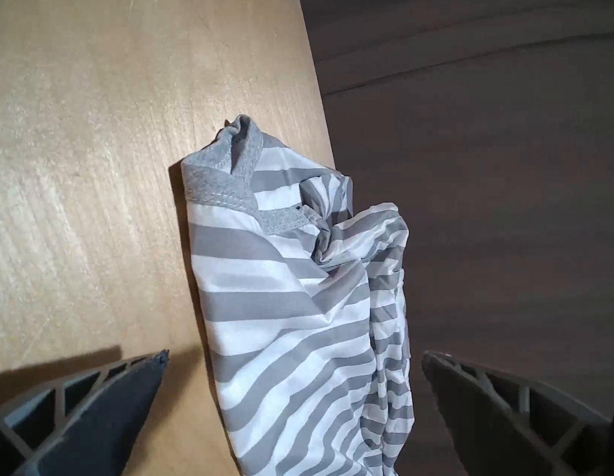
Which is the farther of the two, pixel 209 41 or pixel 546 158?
pixel 546 158

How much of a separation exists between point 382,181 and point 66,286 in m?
0.858

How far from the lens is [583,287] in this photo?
2.584 ft

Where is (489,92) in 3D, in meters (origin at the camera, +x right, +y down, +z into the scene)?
(0.400, -0.321, 0.771)

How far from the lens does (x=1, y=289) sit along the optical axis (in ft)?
0.306

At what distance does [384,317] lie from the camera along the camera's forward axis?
0.333m

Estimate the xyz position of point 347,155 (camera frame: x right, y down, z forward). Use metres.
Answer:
(0.104, -0.210, 0.925)

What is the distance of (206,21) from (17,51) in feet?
0.409

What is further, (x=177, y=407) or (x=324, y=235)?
(x=324, y=235)

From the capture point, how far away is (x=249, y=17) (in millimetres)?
252

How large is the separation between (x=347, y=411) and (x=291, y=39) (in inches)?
13.48

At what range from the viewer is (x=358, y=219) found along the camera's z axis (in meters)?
0.300

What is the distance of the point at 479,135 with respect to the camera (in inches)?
31.61

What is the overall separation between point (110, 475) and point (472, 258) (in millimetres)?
921

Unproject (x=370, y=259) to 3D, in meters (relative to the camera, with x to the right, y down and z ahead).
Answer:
(0.058, 0.018, 0.330)

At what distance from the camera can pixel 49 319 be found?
0.347 feet

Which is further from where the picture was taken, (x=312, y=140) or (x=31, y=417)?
(x=312, y=140)

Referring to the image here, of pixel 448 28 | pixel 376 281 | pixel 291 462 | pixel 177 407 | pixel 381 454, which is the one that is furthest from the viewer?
pixel 448 28

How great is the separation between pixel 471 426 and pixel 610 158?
2.979 ft

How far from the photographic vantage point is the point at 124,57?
14.7 centimetres

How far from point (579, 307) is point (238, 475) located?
92.9cm

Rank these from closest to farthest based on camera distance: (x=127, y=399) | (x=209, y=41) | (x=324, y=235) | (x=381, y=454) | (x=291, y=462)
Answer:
1. (x=127, y=399)
2. (x=209, y=41)
3. (x=291, y=462)
4. (x=324, y=235)
5. (x=381, y=454)

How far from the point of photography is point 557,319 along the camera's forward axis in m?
0.828
